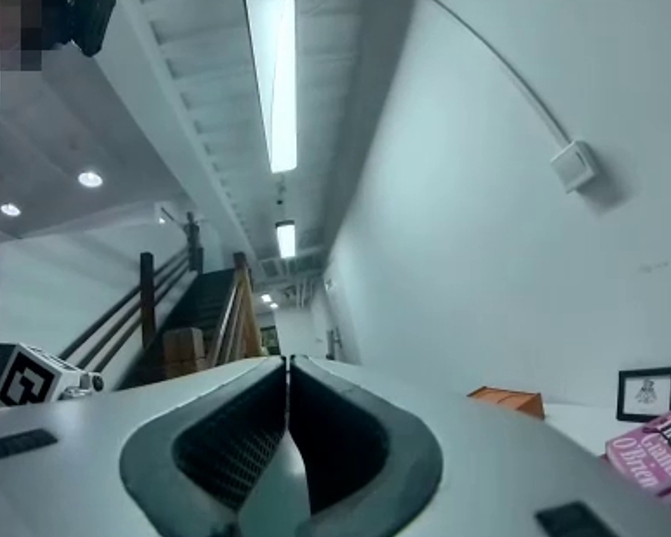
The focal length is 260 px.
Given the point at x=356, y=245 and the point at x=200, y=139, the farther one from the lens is the point at x=356, y=245.
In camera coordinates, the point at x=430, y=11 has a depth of 0.68 m.
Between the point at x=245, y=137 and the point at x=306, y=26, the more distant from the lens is the point at x=245, y=137.
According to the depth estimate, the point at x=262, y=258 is 4.18 m from the camera.
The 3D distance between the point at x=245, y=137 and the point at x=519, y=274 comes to 1.85 m.
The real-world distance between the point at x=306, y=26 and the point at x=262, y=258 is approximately 3.51 m.
